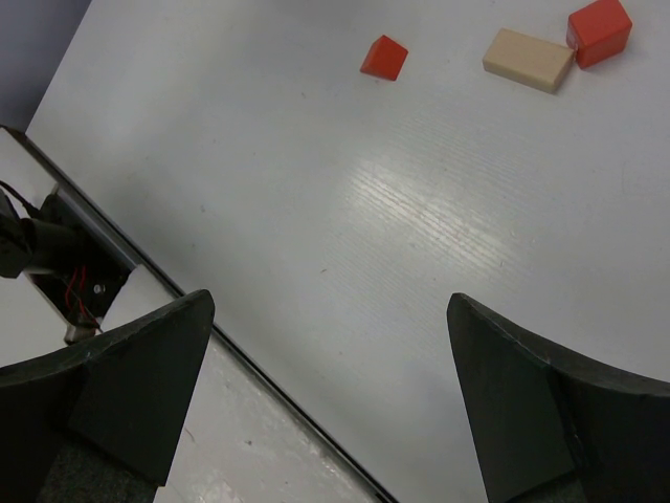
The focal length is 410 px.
Prompt: How much do the fingers need to go left or right to get in line with the red-orange block at (x=384, y=60)? Reply in plain English.
Response: 1.6 inches to the right to line up with the red-orange block at (x=384, y=60).

Prompt: Range to the pale block at (x=538, y=63)? Reply in plain English.
Response: About 11.8 inches.

Prompt: How far must the end effector move forward until its tips are level with the red-orange block at (x=384, y=60)? Reply in plain English.
Response: Close to 11.0 inches.

Prompt: Relative to my gripper, is the pale block at (x=538, y=63) on the left or the right? Reply in plain English.
Response: Confirmed: right.

